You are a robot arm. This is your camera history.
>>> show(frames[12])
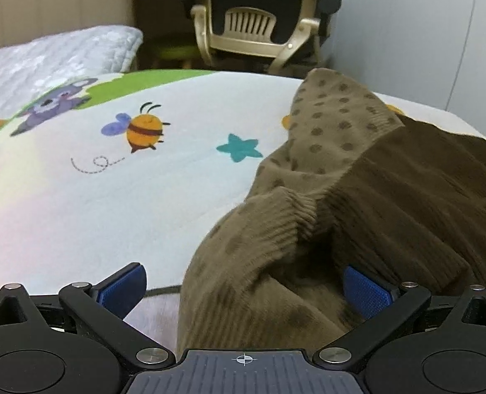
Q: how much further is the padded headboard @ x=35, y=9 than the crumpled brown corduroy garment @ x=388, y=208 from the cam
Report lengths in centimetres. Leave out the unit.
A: 67.0
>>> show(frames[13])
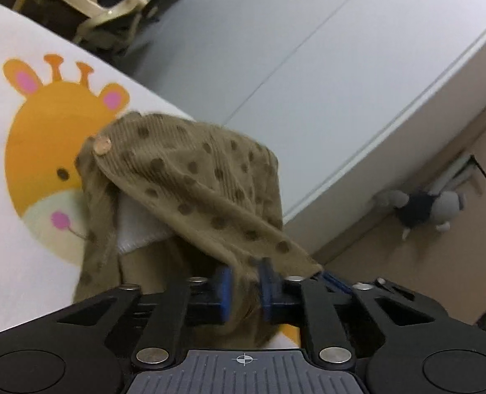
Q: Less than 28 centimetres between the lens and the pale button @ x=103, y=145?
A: yes
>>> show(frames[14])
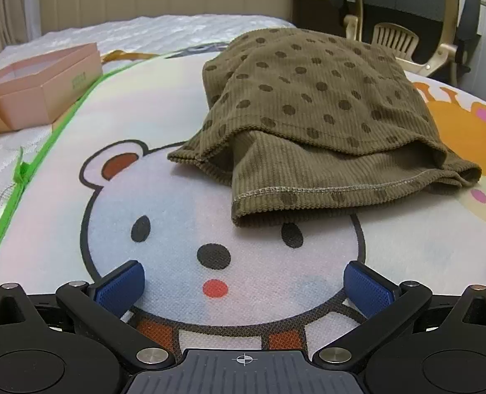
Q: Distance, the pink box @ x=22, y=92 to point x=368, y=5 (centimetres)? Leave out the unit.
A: 130.1
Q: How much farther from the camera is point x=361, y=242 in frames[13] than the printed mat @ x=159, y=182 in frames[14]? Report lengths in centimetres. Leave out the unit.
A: 103.2
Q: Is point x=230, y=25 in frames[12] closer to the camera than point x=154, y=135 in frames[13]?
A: no
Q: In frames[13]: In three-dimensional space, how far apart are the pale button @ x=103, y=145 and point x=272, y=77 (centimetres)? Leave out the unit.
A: 82.4
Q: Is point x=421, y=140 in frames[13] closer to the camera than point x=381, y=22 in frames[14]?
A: yes
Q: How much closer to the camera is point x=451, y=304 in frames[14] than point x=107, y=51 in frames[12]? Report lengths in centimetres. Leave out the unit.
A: 57.2
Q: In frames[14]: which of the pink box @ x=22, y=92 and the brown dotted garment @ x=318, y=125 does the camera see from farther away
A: pink box
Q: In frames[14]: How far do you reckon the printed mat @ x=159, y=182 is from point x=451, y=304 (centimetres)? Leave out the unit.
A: 19.4
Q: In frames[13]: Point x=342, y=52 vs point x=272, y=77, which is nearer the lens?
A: point x=342, y=52
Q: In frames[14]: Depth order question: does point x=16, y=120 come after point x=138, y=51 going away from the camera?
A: no
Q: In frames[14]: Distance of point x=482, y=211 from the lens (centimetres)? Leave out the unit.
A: 19.2
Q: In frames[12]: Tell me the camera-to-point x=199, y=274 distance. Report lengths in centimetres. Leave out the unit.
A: 13.0
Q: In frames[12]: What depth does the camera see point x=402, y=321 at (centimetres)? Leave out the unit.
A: 7.2
